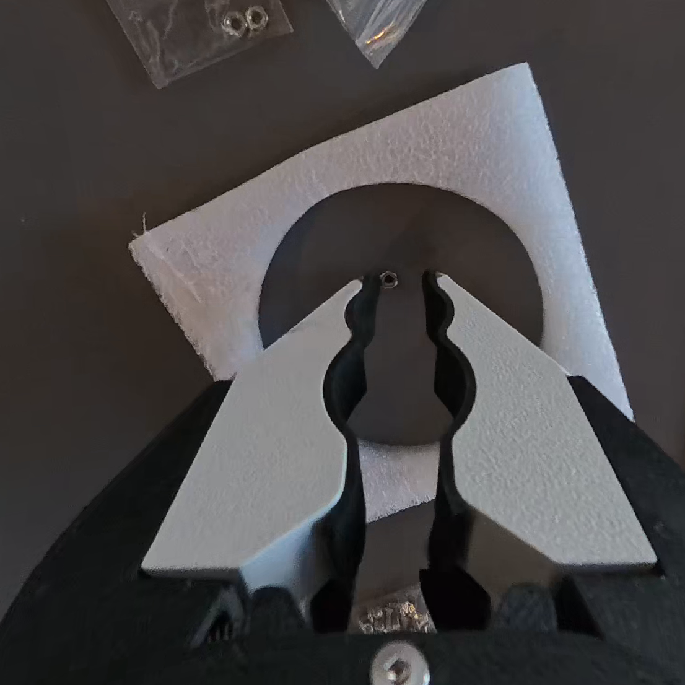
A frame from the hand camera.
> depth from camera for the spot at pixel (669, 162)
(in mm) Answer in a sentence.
The camera is 133 millimeters from the spot at pixel (669, 162).
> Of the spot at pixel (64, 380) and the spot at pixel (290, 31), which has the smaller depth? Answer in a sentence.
That's the spot at pixel (290, 31).
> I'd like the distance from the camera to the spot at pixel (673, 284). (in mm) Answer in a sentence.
I'd say 147 millimeters.
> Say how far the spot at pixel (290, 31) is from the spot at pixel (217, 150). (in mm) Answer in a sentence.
It's about 37 millimeters.
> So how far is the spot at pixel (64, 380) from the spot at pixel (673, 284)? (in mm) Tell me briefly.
Approximately 202 millimeters.
